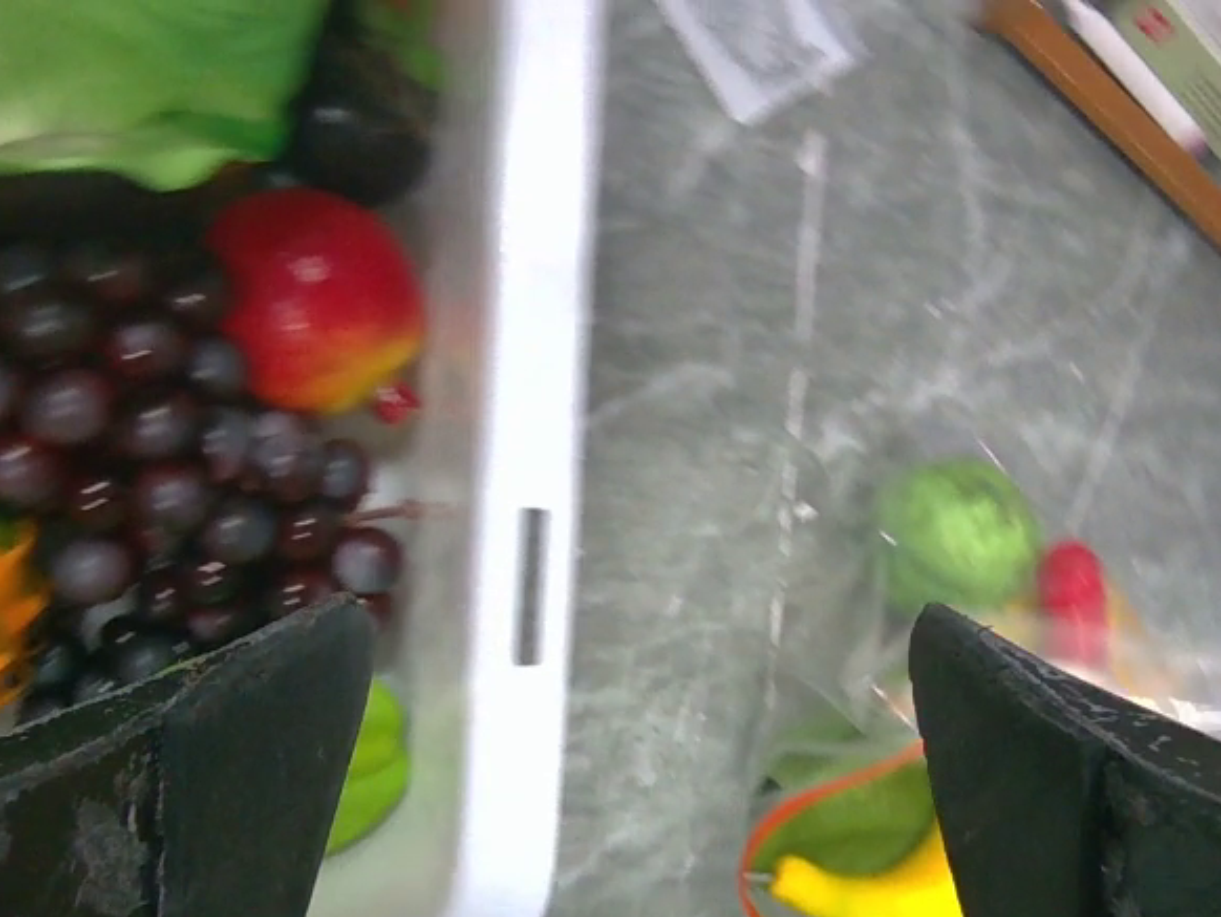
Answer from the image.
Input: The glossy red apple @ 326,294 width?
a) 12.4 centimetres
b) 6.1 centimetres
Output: b
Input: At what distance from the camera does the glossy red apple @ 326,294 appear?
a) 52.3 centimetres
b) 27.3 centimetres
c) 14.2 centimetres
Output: b
